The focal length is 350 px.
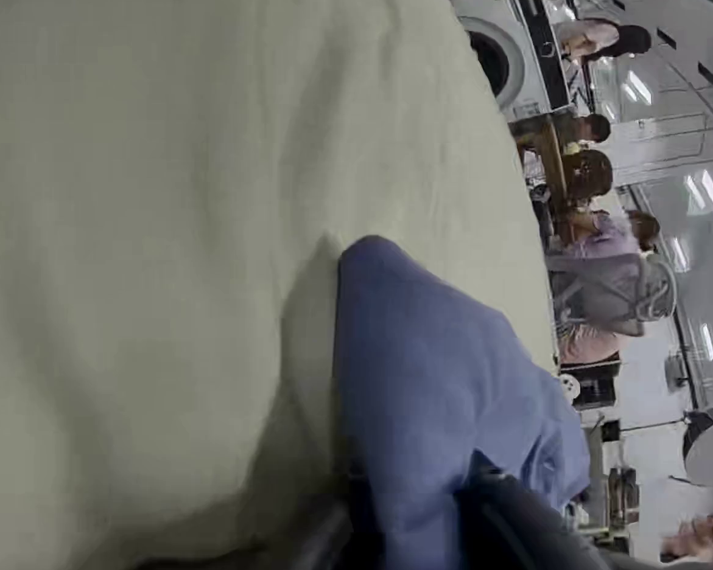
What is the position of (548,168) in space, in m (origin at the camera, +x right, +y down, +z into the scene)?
(0.863, -0.554, 1.370)

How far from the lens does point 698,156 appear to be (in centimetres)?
408.8

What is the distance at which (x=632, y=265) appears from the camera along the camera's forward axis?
3.686 ft

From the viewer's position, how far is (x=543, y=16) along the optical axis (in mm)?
831

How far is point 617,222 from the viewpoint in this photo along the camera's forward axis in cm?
135.2

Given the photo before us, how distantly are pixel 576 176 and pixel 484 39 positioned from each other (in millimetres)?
797

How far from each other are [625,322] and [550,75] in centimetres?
114.6

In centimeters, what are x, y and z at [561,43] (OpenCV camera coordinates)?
(92.4, -121.5, 122.0)

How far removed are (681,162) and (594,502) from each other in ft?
21.019

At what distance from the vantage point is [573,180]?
4.496ft

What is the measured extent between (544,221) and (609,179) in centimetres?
39.5

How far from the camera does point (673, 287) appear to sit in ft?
3.479

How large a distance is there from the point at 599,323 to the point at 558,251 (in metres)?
0.418

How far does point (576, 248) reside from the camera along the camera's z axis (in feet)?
4.909

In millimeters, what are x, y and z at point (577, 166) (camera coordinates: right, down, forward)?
(1015, -583, 1345)

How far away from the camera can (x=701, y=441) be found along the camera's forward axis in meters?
1.803

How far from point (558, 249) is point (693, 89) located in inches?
272.74

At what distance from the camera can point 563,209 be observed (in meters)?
1.513
